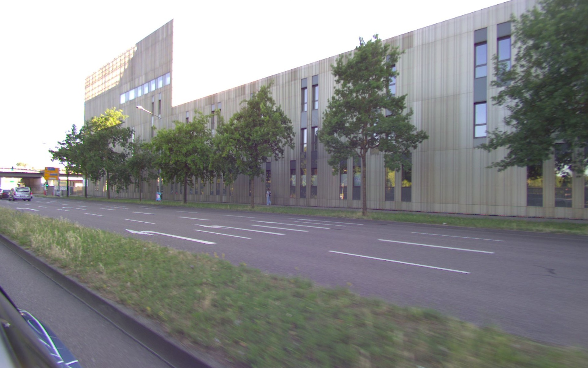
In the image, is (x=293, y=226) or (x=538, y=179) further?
(x=538, y=179)

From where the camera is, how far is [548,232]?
11.7 metres

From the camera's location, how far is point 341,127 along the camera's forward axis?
58.9 ft

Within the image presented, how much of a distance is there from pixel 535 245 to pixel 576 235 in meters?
3.68

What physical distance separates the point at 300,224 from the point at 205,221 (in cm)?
449

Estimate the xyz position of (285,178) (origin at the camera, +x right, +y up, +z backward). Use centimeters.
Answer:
(-43, 42, -3130)

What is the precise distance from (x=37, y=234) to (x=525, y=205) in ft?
76.8

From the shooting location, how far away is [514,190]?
19055 millimetres

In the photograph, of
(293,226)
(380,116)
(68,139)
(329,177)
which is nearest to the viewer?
(293,226)

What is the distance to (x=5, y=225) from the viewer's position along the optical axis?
32.4 ft

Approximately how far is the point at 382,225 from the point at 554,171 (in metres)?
11.9

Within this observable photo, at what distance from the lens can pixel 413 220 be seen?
1529cm

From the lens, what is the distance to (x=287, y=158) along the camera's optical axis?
31.1m

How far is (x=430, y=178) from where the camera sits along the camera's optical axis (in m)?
22.2

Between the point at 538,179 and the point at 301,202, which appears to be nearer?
the point at 538,179

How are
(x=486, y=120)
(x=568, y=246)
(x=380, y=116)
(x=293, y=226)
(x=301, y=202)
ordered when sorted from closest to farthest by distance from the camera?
1. (x=568, y=246)
2. (x=293, y=226)
3. (x=380, y=116)
4. (x=486, y=120)
5. (x=301, y=202)

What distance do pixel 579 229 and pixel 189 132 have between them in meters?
28.3

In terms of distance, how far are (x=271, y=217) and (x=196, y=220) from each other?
4.58 metres

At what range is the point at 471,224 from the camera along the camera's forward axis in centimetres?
1379

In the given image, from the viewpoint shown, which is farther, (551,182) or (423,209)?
(423,209)

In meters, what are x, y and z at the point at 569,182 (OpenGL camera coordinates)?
(16.16, 0.06, -17.66)

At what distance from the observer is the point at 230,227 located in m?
12.1

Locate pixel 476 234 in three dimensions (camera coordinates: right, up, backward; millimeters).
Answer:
(7049, -1870, -11492)
